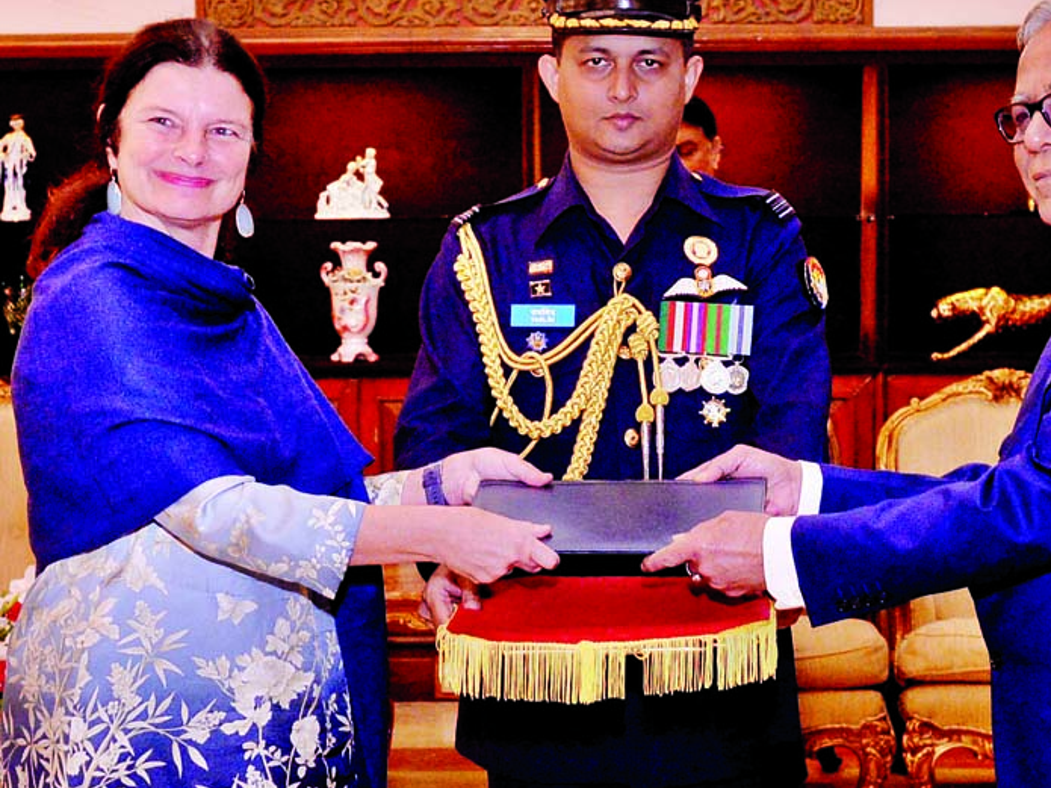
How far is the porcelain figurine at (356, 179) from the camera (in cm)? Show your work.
Endpoints: (314, 215), (390, 215)
True span ≈ 24.1 cm
Span in the image = 390 − 314 = 76 px
Focal length ≈ 1580 px
Depth = focal length × true span / span in the image = 1580 × 24.1 / 76 = 501.0 cm
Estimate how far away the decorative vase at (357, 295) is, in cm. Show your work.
Endpoints: (349, 241), (352, 363)
True span ≈ 38.1 cm
Span in the image = √((352 − 349)² + (363 − 241)²) = 122 px
Depth = focal length × true span / span in the image = 1580 × 38.1 / 122 = 493.4 cm
